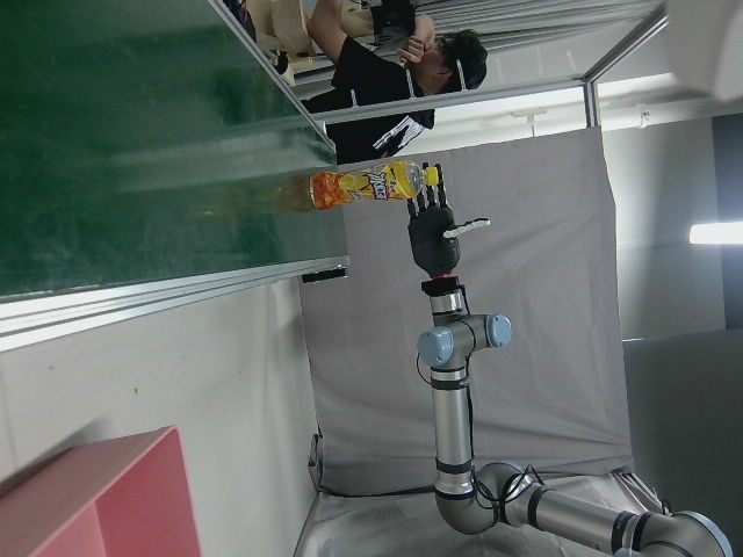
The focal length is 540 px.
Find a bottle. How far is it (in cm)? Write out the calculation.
Pixel: (396, 179)
Edge pixels: (372, 167), (376, 199)
Apparent span = sqrt((376 - 372)^2 + (199 - 167)^2) = 32 px
Physical span: about 6.0 cm
Depth = focal length * physical span / apparent span = 540 * 6.0 / 32 = 101.2 cm
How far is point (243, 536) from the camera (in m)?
0.94
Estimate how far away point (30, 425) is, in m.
0.48
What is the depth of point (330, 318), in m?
1.62
